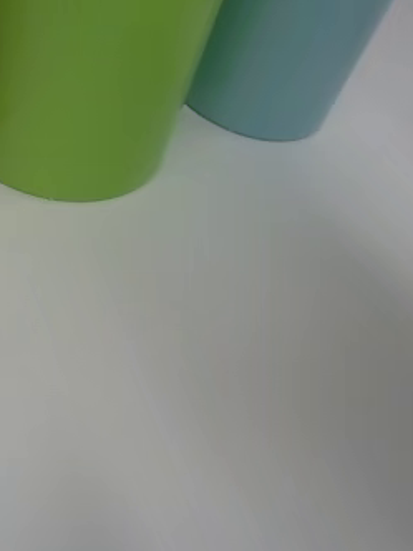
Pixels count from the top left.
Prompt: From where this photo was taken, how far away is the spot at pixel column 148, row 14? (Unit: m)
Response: Approximately 0.312 m.

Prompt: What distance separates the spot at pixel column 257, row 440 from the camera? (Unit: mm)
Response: 338 mm, roughly.

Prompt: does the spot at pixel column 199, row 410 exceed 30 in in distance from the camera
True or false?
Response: False.

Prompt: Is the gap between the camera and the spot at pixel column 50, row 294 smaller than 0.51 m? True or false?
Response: True.

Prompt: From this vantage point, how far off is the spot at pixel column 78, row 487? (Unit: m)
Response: Its depth is about 0.289 m.

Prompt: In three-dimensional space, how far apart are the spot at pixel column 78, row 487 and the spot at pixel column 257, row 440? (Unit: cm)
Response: Close to 9.6 cm.

